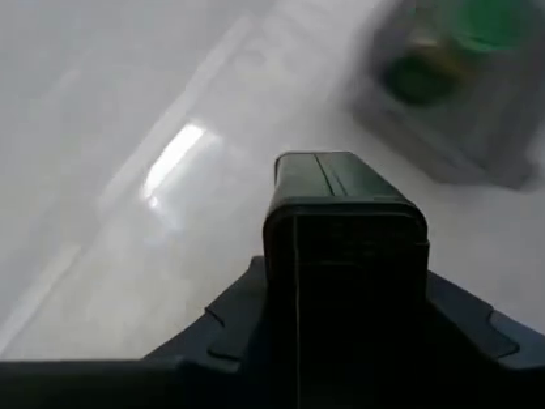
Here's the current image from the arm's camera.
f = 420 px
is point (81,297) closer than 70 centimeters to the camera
Yep
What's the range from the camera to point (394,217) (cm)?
It's about 8 centimeters away.
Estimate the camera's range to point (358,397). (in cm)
Its depth is about 8 centimeters.
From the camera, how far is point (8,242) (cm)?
29 centimeters or so.
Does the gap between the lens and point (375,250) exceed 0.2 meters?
Nope
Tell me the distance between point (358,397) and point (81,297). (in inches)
Estimated: 10 inches.
